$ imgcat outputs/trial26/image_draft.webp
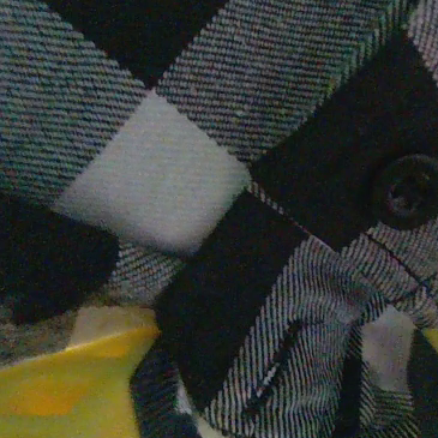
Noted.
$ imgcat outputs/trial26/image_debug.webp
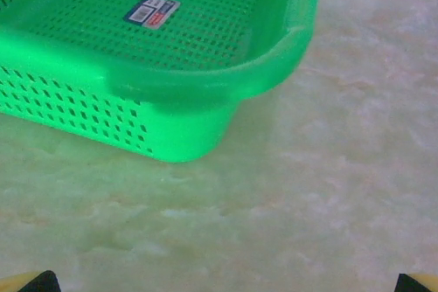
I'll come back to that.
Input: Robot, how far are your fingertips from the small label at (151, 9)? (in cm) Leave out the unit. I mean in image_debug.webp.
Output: 28.5
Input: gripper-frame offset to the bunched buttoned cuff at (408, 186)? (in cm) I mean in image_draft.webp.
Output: right: 1.9, then up: 3.2, then forward: 0.0
